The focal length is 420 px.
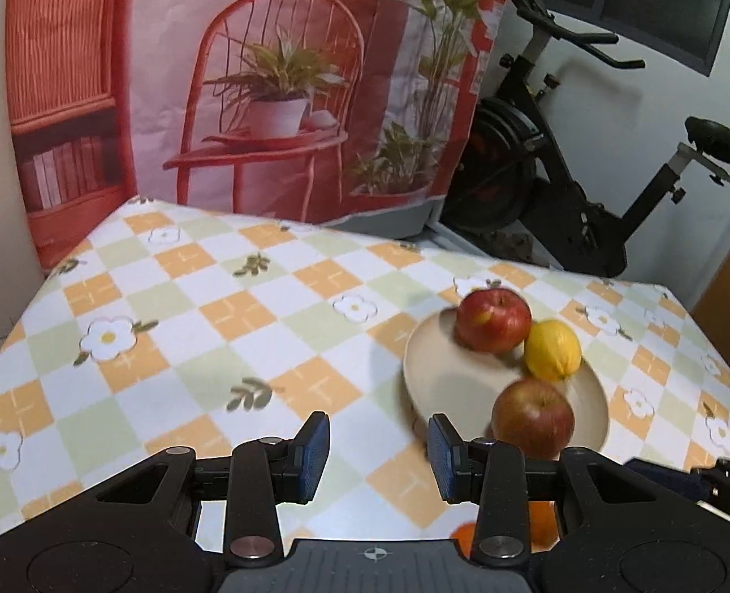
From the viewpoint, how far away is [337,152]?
999 millimetres

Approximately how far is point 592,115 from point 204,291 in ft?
4.835

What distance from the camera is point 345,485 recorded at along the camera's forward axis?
266 millimetres

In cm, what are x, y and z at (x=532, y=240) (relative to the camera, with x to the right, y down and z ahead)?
(61.2, -21.1, 146.0)

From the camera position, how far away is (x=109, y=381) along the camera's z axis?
0.950ft

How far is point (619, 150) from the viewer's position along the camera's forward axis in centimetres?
124.4

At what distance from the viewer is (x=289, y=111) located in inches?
32.72

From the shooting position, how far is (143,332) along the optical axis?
1.107 ft

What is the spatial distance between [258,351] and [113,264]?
0.688ft

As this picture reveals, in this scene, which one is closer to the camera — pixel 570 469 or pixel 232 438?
pixel 570 469

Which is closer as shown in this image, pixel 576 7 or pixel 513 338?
pixel 513 338

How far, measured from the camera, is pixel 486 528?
0.064 meters

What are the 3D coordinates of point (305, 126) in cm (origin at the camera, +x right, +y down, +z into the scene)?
(-13.4, -37.9, 88.2)

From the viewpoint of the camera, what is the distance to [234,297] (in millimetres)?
398

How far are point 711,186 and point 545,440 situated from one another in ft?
4.529

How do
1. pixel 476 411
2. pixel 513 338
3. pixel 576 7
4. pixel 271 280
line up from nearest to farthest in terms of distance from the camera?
pixel 476 411 < pixel 513 338 < pixel 271 280 < pixel 576 7

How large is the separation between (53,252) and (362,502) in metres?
0.707

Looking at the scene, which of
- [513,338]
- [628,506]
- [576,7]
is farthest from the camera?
[576,7]

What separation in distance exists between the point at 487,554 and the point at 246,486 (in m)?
0.050

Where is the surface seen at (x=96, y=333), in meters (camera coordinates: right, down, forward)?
(-0.241, 0.030, 0.324)

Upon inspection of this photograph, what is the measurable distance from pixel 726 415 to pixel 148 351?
0.651 m

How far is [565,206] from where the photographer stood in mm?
1232

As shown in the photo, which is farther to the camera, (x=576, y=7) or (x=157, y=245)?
(x=576, y=7)
